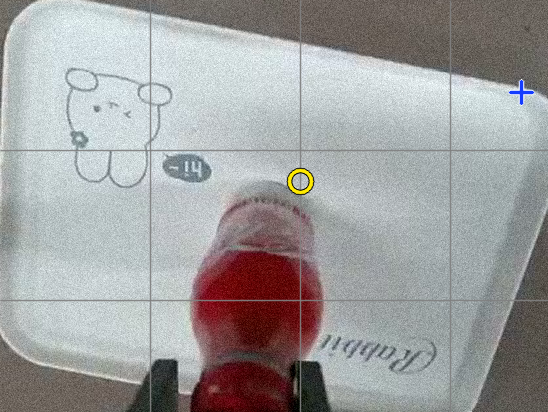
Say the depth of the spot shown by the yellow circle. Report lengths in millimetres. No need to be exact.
295
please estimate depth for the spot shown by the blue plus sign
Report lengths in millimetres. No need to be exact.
278
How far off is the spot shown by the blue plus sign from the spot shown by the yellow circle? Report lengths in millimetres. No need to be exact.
129
